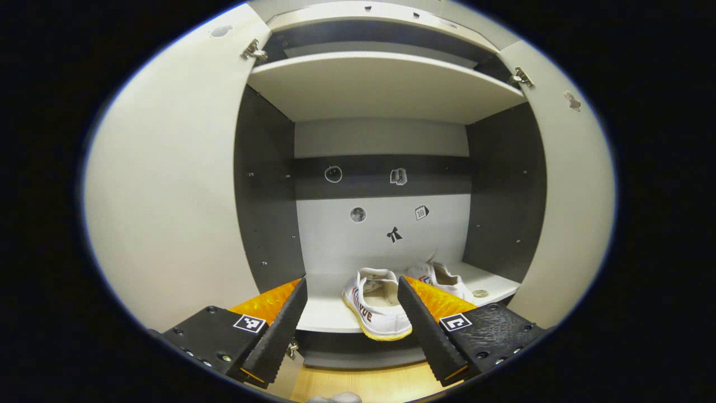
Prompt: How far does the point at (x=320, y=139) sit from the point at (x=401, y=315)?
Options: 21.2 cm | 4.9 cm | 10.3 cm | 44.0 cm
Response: 44.0 cm

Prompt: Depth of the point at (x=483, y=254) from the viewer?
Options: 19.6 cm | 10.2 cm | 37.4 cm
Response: 37.4 cm

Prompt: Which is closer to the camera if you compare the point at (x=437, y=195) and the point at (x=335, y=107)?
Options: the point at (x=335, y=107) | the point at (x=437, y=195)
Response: the point at (x=335, y=107)

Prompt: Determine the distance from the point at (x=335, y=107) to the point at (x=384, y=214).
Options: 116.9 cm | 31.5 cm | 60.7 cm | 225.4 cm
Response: 31.5 cm

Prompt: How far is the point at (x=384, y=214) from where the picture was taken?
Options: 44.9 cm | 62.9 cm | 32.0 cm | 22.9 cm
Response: 44.9 cm

